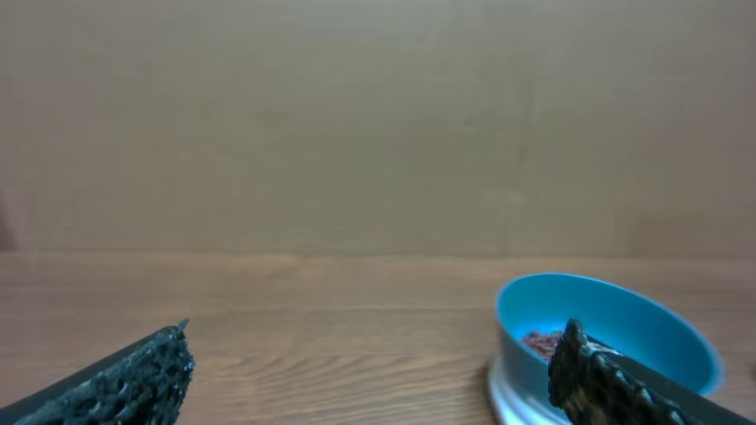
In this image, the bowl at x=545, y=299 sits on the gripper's right.
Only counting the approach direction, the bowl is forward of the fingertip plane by 0.255 m.
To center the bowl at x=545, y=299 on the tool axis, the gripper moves 0.177 m to the right and 0.188 m down.
